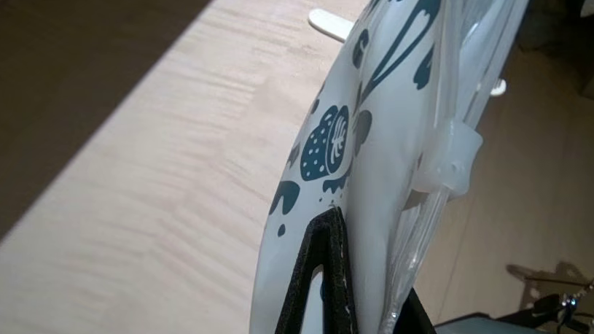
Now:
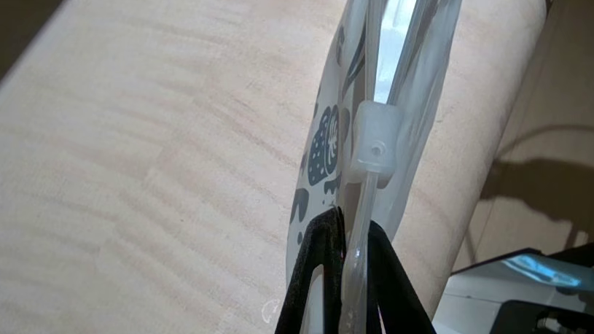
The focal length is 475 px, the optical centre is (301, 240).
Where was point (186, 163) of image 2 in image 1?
[202, 202]
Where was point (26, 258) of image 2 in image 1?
[94, 260]
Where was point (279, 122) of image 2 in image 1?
[263, 178]
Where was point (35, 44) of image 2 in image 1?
[101, 129]
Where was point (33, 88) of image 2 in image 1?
[100, 156]
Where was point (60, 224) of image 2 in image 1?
[117, 239]
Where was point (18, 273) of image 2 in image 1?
[89, 269]
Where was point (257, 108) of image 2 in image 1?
[249, 169]
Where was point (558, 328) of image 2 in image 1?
out of view
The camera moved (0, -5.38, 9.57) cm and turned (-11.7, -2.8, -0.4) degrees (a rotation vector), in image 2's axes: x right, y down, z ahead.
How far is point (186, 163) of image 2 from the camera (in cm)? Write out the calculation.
Same point in image 1: (202, 202)
Lens distortion: small
Corrected for the turn = (202, 202) rotated by (11.7, 2.8, 0.4) degrees = (223, 101)
Disparity in y = 101 − 163 = -62 px
Pixels from centre = 101 − 240 = -139 px
Depth = (focal length × move down − pixels from centre × move ahead) ÷ disparity = (475 × (-5.38) − (-139) × 9.57) ÷ (-62) = (-2555.5 − (-1330.23)) ÷ (-62) = -1225.27 ÷ (-62) = 19.8 cm
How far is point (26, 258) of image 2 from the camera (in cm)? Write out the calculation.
Same point in image 1: (94, 260)
Lens distortion: small
Corrected for the turn = (94, 260) rotated by (11.7, 2.8, 0.4) degrees = (119, 161)
Disparity in y = 161 − 258 = -97 px
Pixels from centre = 161 − 240 = -79 px
Depth = (focal length × move down − pixels from centre × move ahead) ÷ disparity = (475 × (-5.38) − (-79) × 9.57) ÷ (-97) = (-2555.5 − (-756.03)) ÷ (-97) = -1799.47 ÷ (-97) = 18.6 cm
